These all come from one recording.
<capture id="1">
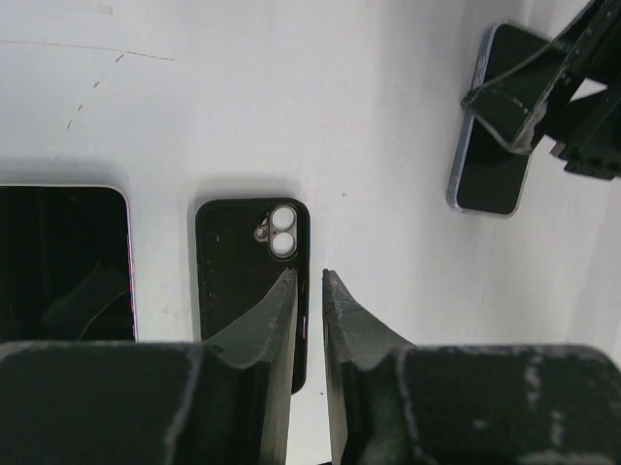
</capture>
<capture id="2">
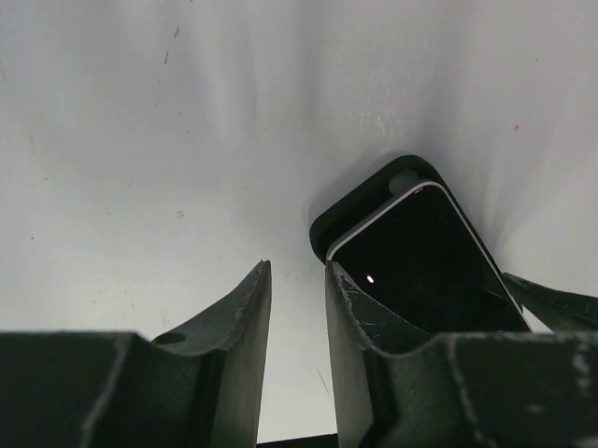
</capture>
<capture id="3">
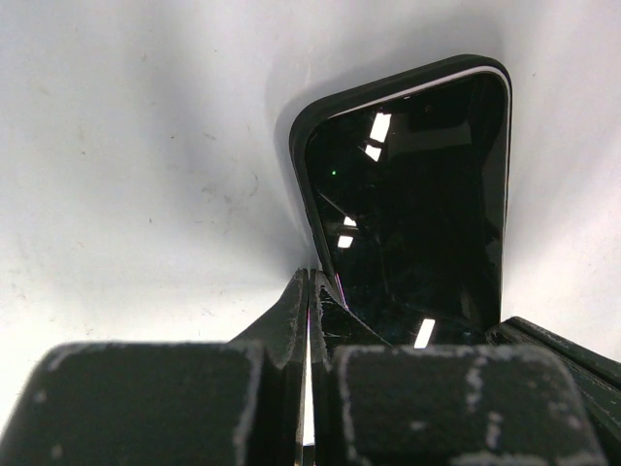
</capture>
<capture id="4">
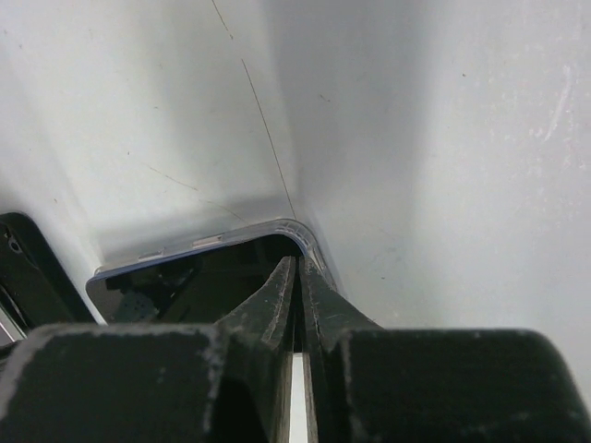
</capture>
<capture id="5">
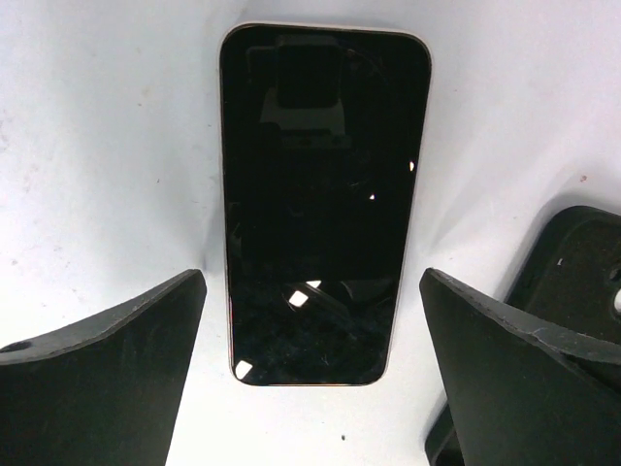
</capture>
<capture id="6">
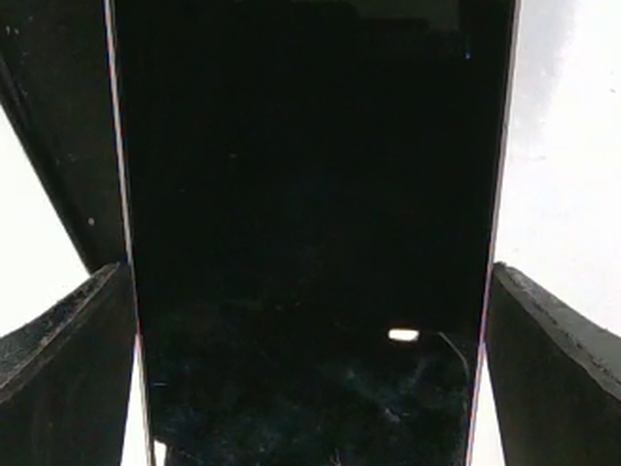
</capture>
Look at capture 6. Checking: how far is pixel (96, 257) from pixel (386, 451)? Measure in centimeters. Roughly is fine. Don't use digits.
twelve centimetres
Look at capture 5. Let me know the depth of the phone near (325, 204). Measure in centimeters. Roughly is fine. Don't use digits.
fourteen centimetres
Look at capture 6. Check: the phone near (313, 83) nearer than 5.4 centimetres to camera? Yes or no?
no
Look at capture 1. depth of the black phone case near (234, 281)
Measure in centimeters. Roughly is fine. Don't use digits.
twenty-six centimetres
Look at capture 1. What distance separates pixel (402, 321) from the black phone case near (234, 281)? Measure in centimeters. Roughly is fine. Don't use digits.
fifteen centimetres
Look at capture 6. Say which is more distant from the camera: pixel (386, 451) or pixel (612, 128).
pixel (612, 128)
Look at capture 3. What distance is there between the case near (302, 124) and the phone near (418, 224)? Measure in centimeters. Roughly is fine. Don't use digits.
six centimetres
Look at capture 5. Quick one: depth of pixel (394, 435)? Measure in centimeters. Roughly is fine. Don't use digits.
twenty centimetres
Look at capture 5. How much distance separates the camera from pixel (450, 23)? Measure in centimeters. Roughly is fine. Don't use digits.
thirteen centimetres
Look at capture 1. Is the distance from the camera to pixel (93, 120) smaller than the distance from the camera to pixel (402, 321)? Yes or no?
yes
